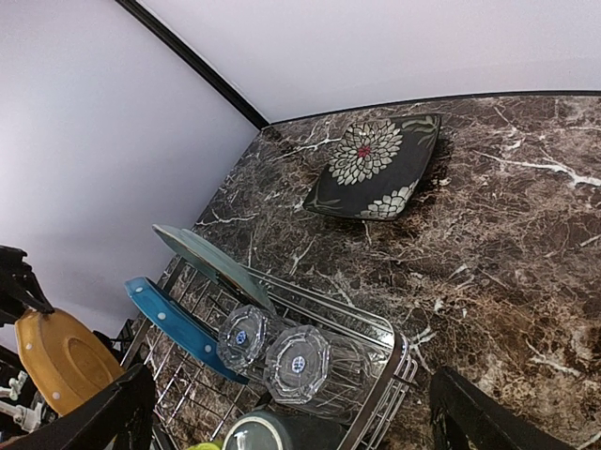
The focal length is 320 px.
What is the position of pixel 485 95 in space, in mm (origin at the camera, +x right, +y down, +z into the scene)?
(302, -204, 412)

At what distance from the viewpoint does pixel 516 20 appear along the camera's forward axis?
287 mm

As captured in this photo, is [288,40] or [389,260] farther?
[288,40]

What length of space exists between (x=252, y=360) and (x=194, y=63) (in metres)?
0.842

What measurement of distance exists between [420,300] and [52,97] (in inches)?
35.89

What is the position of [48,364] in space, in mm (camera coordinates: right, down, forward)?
(-221, 126, 215)

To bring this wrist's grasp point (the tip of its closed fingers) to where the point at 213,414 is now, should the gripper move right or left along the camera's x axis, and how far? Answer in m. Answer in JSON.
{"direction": "left", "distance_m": 0.116}

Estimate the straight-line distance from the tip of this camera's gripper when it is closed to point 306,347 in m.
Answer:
0.150

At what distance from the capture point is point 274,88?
785 millimetres

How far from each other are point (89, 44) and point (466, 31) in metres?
0.875

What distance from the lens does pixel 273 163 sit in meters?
0.739

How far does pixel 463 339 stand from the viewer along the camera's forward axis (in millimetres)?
259

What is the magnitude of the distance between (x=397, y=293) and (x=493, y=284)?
0.355ft

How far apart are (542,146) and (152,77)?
2.950 feet

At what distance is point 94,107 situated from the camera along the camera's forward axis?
27.53 inches

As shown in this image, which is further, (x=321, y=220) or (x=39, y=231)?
(x=39, y=231)

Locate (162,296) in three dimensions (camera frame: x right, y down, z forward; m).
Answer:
(-0.138, 0.076, 0.321)

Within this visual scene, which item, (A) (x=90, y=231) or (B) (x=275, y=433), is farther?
(A) (x=90, y=231)

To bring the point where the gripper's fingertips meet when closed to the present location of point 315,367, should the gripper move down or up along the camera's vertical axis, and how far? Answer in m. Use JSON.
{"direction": "down", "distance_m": 0.053}

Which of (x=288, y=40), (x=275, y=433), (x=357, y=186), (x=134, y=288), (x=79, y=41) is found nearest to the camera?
(x=275, y=433)

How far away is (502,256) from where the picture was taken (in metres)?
0.274

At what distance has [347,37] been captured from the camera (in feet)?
1.654

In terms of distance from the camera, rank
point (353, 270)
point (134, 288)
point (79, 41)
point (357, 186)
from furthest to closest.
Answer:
1. point (79, 41)
2. point (357, 186)
3. point (353, 270)
4. point (134, 288)

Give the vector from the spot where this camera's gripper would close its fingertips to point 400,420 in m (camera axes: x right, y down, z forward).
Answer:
(0.102, 0.131, 0.159)

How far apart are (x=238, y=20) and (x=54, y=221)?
66.9cm

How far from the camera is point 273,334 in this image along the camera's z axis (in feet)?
0.918

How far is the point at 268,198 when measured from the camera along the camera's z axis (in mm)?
664
